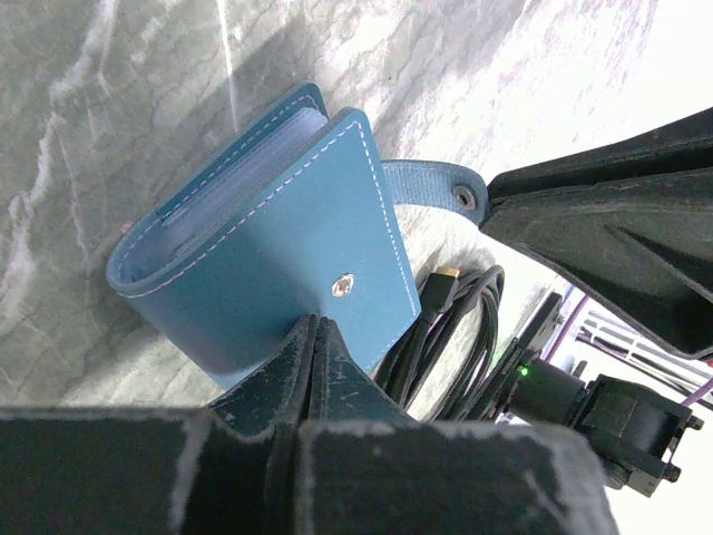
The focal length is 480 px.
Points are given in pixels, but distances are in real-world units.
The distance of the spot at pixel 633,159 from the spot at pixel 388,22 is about 9 cm.
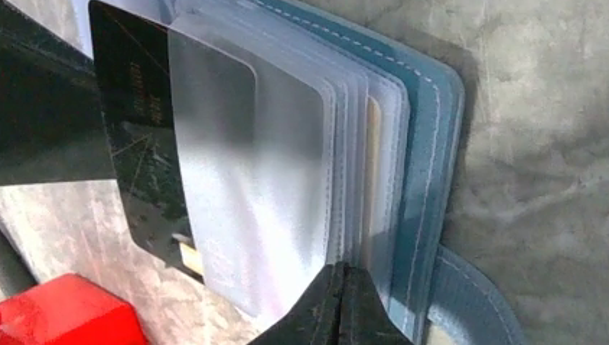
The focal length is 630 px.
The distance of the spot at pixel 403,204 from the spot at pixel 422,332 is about 3 cm.
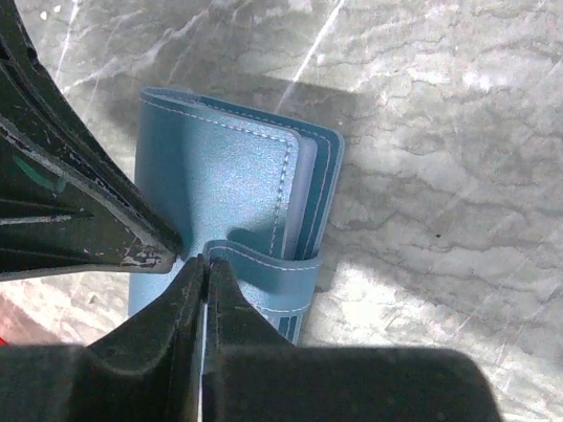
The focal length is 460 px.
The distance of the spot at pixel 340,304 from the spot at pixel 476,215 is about 6 cm.
